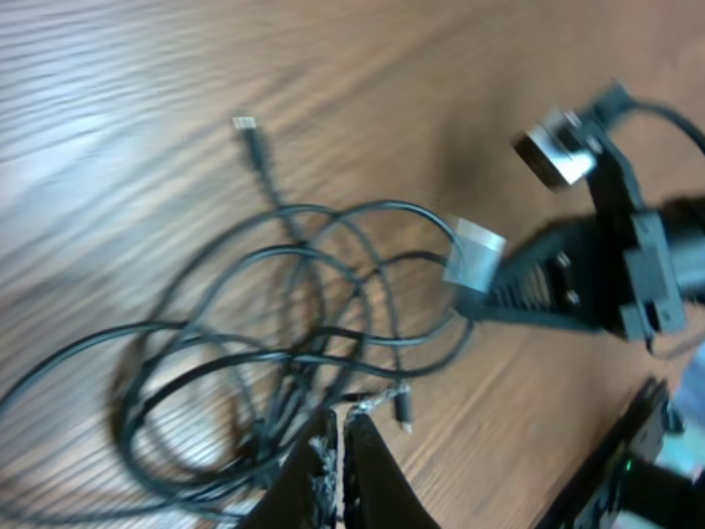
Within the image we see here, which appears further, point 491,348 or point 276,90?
point 491,348

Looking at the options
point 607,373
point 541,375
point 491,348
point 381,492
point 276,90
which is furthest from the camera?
point 607,373

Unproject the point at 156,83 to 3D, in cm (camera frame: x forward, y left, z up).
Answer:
(23.2, 9.6, 8.9)

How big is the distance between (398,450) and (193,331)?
191mm

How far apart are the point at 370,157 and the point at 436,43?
0.103m

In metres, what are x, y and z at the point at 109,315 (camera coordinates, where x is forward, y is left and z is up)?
(0.231, 0.119, -0.025)

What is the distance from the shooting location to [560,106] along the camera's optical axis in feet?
1.439

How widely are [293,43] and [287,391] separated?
8.17 inches

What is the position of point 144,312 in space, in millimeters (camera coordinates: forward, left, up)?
(241, 106, -24)

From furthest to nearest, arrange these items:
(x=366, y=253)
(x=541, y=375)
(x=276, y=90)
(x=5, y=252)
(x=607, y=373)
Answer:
(x=607, y=373) > (x=541, y=375) > (x=366, y=253) > (x=276, y=90) > (x=5, y=252)

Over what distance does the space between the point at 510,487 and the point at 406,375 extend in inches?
7.86

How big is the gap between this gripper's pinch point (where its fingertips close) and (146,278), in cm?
17.9

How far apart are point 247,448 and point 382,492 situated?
9.67 inches

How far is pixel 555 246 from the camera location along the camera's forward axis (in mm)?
270

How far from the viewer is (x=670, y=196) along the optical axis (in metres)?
0.601

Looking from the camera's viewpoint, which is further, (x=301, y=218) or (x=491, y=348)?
(x=491, y=348)

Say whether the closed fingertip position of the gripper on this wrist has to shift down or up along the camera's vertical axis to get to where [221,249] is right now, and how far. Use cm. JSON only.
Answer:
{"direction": "up", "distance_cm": 4.2}

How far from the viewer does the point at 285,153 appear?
27.8 cm

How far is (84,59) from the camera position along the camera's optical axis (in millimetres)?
213

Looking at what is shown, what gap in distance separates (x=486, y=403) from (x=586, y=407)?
184 mm

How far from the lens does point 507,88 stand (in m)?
0.390

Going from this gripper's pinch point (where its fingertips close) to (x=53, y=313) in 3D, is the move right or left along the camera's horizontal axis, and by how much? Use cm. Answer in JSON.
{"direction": "left", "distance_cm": 13.5}

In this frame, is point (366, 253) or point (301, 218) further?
point (366, 253)

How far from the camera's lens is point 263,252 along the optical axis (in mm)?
276

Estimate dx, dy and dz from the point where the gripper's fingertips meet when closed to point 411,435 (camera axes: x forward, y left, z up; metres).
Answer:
(0.273, -0.048, -0.098)

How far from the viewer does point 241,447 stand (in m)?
0.282

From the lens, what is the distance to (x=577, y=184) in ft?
1.543
